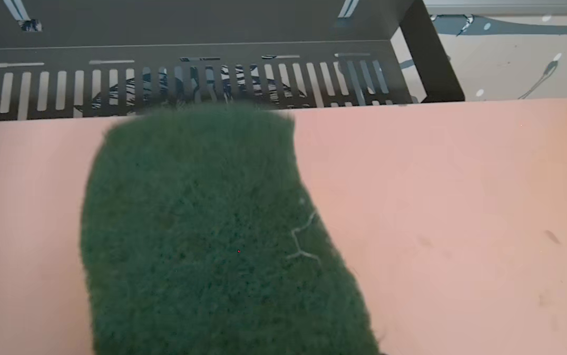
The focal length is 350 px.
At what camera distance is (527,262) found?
0.504 ft

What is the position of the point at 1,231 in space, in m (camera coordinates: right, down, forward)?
(-0.104, 0.019, 0.119)

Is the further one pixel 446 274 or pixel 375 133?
pixel 375 133

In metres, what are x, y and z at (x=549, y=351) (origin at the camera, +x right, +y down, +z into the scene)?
(0.086, 0.053, 0.130)

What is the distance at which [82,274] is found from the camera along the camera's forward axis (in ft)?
0.378

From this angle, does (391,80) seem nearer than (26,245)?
No

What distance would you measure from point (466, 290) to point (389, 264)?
2.8 centimetres

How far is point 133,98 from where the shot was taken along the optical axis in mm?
289

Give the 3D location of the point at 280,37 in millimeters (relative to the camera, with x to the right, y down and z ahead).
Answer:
(-5, -126, 340)

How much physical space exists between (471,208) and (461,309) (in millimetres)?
51

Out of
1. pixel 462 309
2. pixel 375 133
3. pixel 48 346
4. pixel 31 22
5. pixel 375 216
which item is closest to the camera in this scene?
pixel 48 346

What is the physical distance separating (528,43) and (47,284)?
1.910 ft

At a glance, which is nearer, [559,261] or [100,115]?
[559,261]

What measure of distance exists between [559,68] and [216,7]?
1.636ft

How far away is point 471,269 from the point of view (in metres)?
0.146

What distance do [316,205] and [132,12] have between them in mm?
232

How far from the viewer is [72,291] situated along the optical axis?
0.111m

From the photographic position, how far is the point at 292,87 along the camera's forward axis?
0.334m

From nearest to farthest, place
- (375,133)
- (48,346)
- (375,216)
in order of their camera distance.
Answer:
(48,346) < (375,216) < (375,133)

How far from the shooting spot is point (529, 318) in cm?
13.7

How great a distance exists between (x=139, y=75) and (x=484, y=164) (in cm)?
26.2

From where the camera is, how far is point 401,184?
6.72 inches

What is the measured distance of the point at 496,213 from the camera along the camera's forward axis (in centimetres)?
16.9
